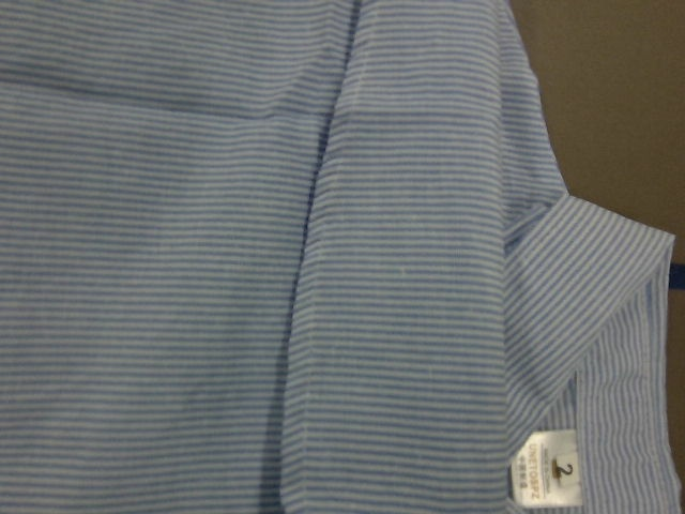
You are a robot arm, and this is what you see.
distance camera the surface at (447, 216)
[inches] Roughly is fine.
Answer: Approximately 6 in
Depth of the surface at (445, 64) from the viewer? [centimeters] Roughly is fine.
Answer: Approximately 17 cm
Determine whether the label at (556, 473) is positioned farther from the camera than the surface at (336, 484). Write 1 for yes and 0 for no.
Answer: 1
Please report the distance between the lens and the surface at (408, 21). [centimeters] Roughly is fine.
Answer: Approximately 17 cm
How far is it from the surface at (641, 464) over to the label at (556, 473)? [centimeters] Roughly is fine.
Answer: Approximately 3 cm
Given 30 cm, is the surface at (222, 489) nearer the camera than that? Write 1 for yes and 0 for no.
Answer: 1
